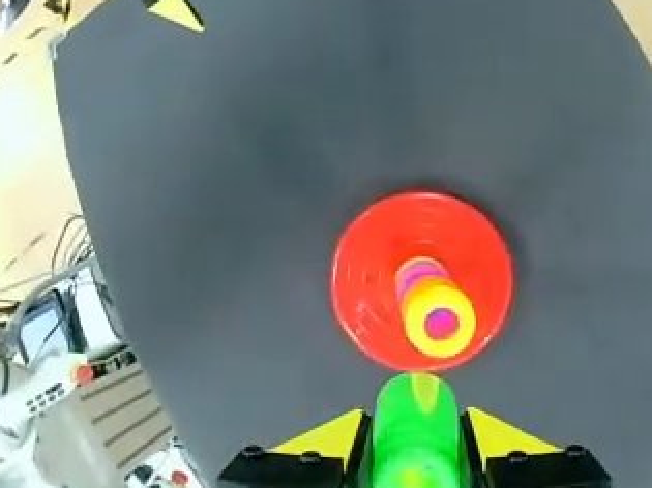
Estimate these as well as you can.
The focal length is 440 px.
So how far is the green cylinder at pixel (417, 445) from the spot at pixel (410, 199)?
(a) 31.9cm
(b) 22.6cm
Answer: (a)
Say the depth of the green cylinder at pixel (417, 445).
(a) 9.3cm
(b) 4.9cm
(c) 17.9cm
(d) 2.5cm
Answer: (a)
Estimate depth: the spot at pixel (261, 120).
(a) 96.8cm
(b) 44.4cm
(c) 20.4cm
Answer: (b)
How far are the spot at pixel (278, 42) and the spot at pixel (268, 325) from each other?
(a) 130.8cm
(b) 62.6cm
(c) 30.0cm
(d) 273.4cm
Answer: (c)
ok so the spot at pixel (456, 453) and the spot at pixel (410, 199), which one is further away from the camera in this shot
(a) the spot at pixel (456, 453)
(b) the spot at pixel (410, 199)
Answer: (b)
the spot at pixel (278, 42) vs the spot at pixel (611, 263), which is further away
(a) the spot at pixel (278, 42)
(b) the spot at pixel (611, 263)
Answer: (a)
